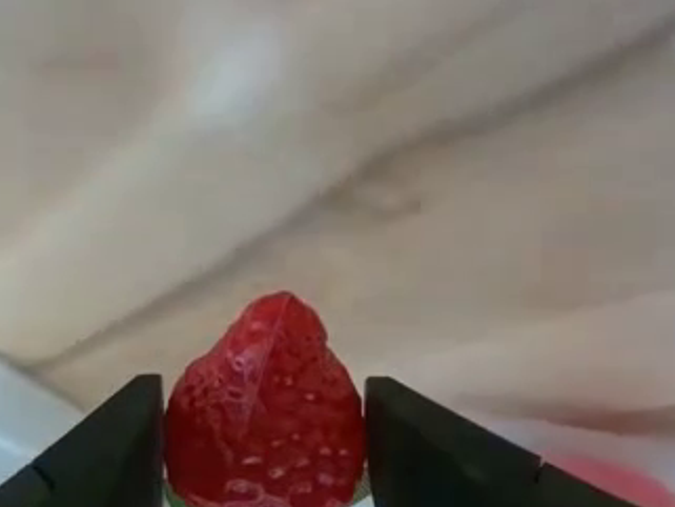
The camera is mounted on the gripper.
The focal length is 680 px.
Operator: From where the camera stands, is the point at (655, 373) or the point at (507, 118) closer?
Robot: The point at (507, 118).
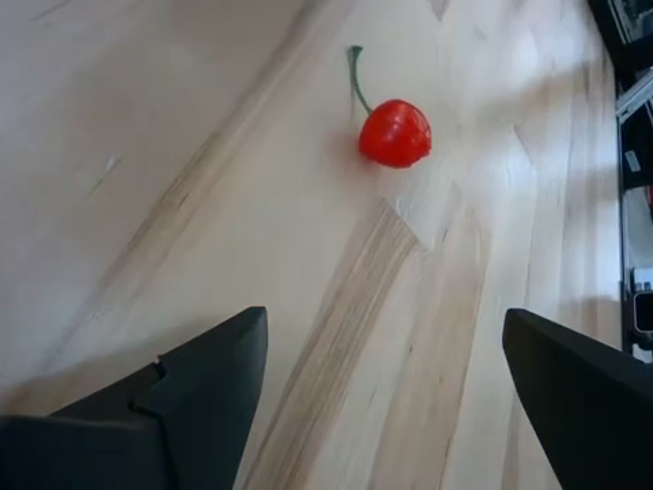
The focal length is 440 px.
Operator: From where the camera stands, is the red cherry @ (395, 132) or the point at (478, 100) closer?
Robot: The red cherry @ (395, 132).
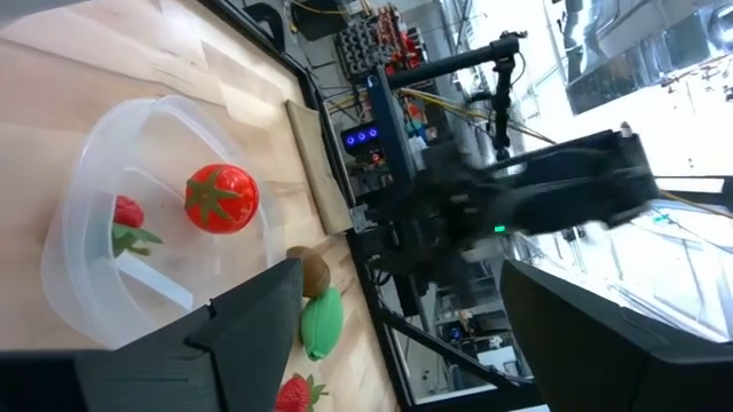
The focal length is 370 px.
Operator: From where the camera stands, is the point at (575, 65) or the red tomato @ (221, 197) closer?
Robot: The red tomato @ (221, 197).
